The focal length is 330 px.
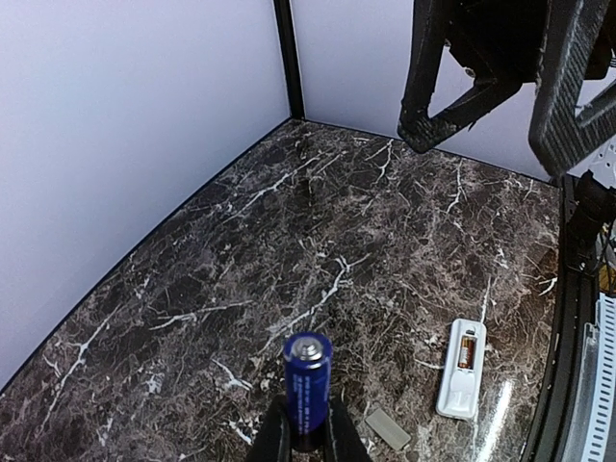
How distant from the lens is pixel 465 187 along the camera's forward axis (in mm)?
599

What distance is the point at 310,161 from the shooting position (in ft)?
2.366

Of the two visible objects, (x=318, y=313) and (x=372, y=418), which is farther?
(x=318, y=313)

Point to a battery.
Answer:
(308, 375)

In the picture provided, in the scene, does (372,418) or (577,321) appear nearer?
(372,418)

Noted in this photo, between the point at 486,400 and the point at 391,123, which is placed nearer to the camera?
the point at 486,400

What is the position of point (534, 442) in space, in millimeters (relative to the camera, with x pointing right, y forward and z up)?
(279, 268, -250)

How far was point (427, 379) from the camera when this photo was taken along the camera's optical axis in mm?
360

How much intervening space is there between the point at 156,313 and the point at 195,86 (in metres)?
0.462

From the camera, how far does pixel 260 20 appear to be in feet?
2.313

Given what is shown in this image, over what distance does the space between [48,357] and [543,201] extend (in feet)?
3.206

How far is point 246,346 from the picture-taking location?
0.428m

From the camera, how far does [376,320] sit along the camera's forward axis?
0.430 metres

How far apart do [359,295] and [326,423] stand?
1.296 feet

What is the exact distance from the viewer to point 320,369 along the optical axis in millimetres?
66

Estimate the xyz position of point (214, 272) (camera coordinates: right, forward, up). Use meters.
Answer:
(-0.141, 0.527, -0.066)

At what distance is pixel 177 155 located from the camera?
65.0 cm

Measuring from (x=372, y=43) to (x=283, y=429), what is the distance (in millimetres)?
819
